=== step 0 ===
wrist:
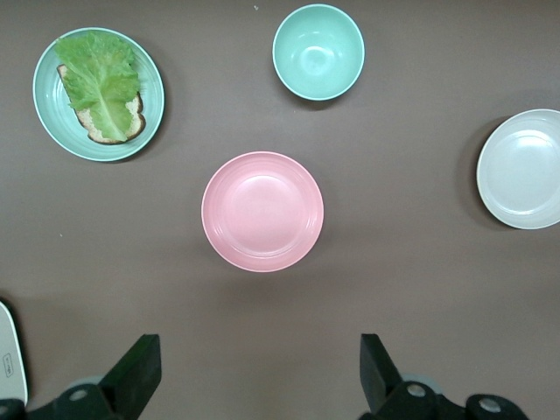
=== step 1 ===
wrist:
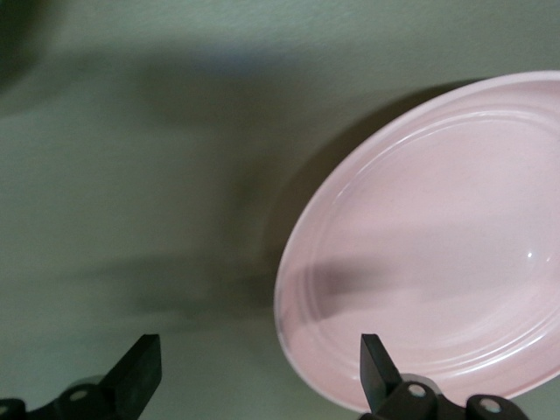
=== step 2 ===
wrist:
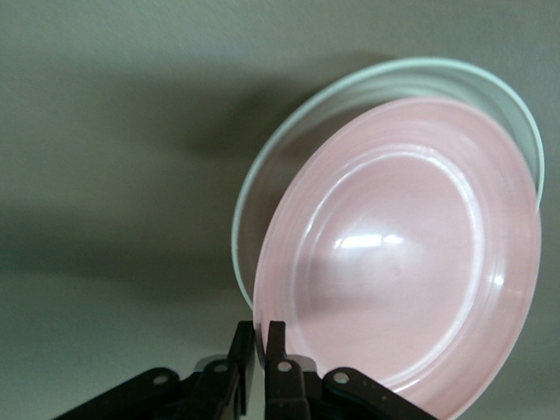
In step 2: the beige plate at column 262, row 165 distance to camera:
0.182 m
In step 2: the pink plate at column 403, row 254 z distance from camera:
0.198 m
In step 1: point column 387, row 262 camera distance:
0.174 m
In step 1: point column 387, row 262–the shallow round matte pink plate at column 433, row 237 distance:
0.026 m
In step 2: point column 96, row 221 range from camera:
0.190 m
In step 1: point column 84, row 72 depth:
0.128 m
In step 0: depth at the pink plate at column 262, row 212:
0.571 m
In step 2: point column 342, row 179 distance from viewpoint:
0.173 m
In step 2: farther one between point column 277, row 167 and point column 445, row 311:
point column 445, row 311
